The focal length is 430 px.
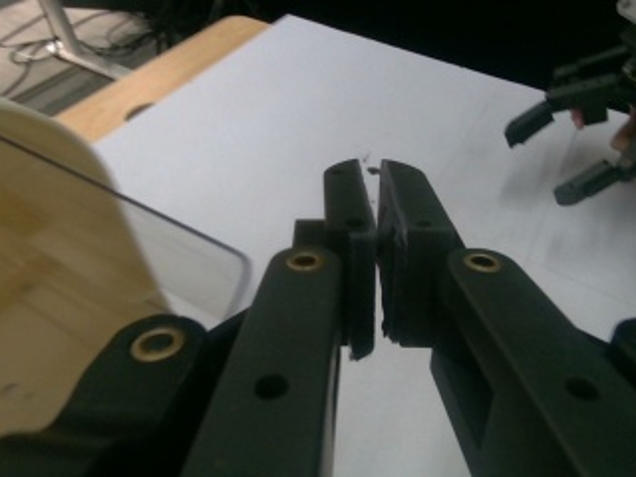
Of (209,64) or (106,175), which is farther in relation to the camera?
(209,64)

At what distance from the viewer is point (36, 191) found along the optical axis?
0.182m

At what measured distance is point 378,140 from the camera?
0.418m

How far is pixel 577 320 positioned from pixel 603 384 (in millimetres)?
283

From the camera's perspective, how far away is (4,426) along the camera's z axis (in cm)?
24.4

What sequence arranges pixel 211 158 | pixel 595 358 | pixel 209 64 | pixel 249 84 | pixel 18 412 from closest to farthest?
pixel 595 358 < pixel 18 412 < pixel 211 158 < pixel 249 84 < pixel 209 64

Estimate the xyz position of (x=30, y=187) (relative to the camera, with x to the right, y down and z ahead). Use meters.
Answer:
(-0.117, -0.021, 0.182)

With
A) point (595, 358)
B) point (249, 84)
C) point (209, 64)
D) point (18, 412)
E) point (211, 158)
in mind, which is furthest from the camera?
point (209, 64)

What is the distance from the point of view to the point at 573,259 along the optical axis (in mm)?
325

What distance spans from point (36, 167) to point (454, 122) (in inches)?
14.93

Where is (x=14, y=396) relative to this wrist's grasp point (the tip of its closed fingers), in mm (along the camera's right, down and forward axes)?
(-184, 95, 147)

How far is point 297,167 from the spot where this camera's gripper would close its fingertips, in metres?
0.291

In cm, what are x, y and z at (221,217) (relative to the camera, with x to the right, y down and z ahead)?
(-7.8, -1.7, 35.4)

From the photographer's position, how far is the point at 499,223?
34.9cm

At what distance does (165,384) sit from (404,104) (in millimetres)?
448

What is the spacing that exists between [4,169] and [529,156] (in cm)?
40.3

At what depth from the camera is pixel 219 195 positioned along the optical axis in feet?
1.215

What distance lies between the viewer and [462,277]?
0.241 feet

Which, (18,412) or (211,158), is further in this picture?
(211,158)

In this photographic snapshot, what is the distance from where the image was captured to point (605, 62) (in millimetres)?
313

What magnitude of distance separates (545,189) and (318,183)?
20.2cm

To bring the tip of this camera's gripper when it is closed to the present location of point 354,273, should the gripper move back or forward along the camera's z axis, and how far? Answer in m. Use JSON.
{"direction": "back", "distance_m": 0.019}

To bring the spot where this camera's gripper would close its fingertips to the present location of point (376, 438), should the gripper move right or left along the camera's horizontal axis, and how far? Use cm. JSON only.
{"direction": "right", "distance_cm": 2.3}

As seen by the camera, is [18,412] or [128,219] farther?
[18,412]

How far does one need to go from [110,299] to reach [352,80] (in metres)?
0.343

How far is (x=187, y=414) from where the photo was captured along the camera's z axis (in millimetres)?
59

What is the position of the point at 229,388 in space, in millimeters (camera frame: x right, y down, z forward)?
(-11, 19, 54)
